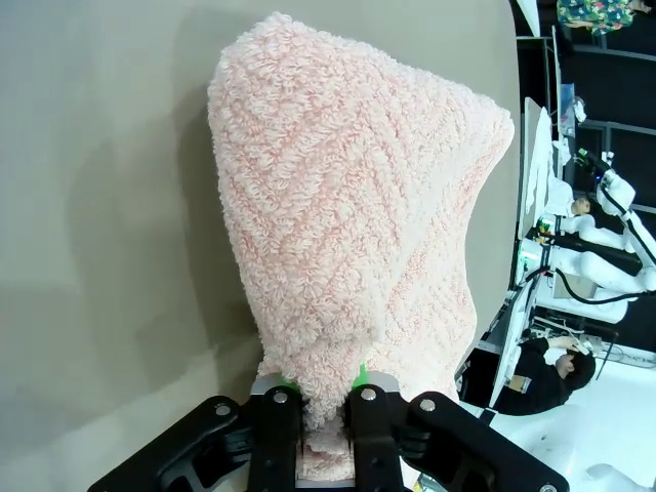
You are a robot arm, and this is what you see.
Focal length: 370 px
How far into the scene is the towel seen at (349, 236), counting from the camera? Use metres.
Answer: Roughly 0.108 metres from the viewpoint.
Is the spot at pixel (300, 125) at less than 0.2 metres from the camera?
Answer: Yes
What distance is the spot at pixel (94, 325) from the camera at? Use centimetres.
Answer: It's roughly 10.6 centimetres from the lens.
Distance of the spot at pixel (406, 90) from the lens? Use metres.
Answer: I'd estimate 0.116 metres.
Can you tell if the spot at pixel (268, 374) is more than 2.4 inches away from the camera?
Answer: Yes
